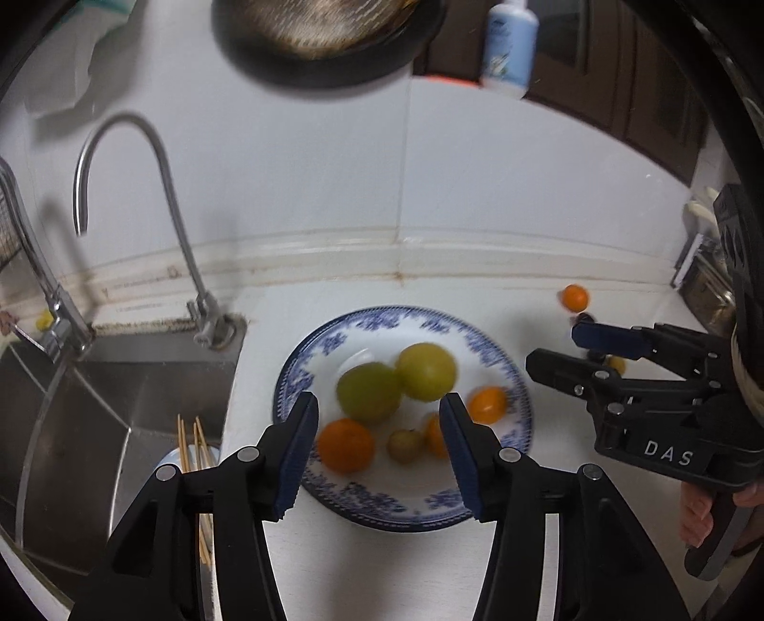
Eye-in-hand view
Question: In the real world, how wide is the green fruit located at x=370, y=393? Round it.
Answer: 5 cm

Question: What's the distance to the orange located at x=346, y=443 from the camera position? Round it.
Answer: 18 cm

